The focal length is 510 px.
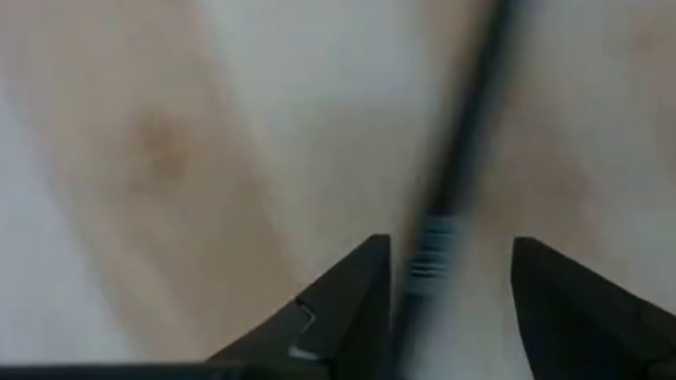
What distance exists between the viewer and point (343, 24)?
0.11 meters

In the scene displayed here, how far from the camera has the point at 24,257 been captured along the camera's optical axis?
0.11 meters

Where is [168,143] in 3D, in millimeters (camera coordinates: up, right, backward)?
(10, -35, -112)

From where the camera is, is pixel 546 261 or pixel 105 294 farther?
pixel 105 294

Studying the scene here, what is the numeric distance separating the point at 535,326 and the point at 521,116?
0.05 meters

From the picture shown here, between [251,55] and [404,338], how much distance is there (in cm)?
7.1

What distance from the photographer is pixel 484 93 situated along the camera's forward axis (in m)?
0.11

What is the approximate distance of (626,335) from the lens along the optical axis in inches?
2.39

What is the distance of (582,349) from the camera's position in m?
0.07

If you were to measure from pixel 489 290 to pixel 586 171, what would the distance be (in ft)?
0.12

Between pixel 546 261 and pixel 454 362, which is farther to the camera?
pixel 454 362

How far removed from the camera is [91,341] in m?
0.12

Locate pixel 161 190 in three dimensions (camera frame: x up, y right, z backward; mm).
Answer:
(0, -37, -113)

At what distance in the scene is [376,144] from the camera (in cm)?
11.2

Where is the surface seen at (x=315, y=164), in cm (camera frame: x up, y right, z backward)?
(0.6, -0.5, -11.3)

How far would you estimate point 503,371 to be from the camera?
117 millimetres

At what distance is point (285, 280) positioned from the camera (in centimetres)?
11.5

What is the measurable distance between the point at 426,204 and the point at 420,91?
0.03 m

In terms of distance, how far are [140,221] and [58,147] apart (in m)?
0.02

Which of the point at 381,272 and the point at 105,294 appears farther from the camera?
the point at 105,294

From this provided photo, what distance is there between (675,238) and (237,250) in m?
0.10
